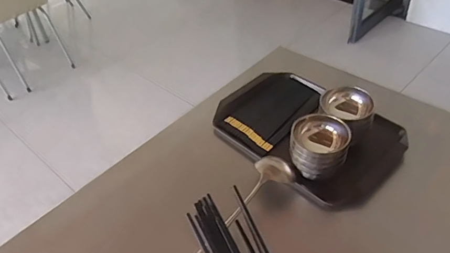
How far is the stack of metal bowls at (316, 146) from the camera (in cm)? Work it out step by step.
Opposite edges: (320, 113), (320, 179)
Real span ≈ 13.7 cm
Span in pixels = 179 - 113 = 66 px
Focal length ≈ 410 px
Distance from the camera = focal length * real span / span in pixels = 410 * 13.7 / 66 = 85.1 cm
